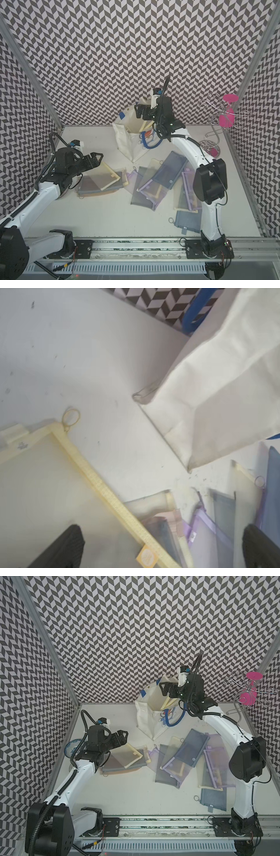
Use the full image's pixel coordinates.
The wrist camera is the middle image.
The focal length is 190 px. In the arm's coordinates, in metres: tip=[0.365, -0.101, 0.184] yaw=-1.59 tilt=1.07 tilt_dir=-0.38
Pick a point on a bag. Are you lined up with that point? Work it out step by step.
Bag: at (250, 372)
Spot straight below the gripper: (72, 532)
Offset right in the picture: about 0.127 m
Offset up in the picture: about 0.146 m
Picture right, in the arm's axes = (cos(yaw), sin(yaw)) = (cos(-1.59), sin(-1.59)) = (-0.019, -1.000)
Picture up, in the arm's axes = (-sin(yaw), cos(yaw)) = (1.000, -0.019)
Move = offset right * picture right + offset up * picture up = 0.127 * (-0.019, -1.000) + 0.146 * (1.000, -0.019) = (0.144, -0.130) m
Goal = tip + move = (0.365, -0.101) + (0.144, -0.130) = (0.509, -0.231) m
Length of the move = sqrt(0.144^2 + (-0.130)^2) = 0.194 m
Lined up (within 0.02 m)? 0.194 >= 0.02, so no
